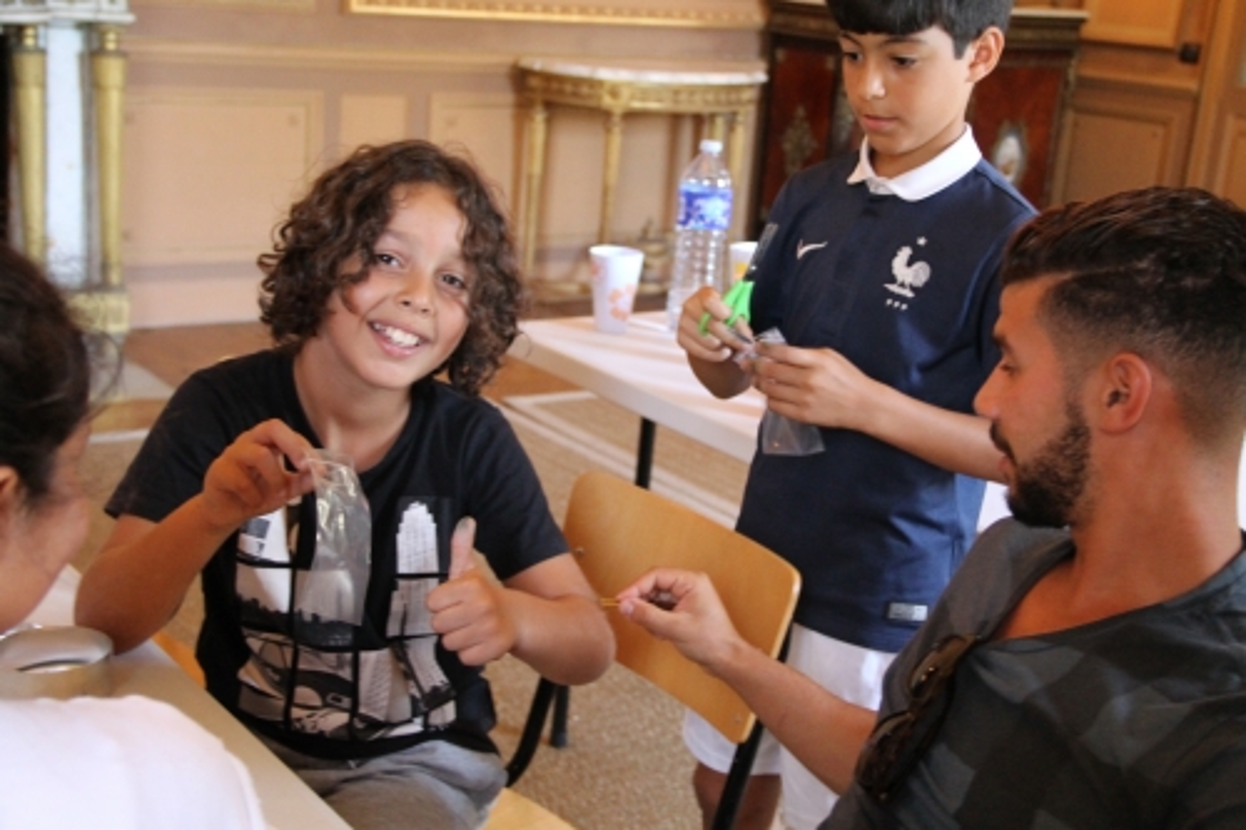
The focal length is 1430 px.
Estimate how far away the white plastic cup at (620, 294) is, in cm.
268.4
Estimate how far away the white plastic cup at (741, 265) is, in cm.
275.0
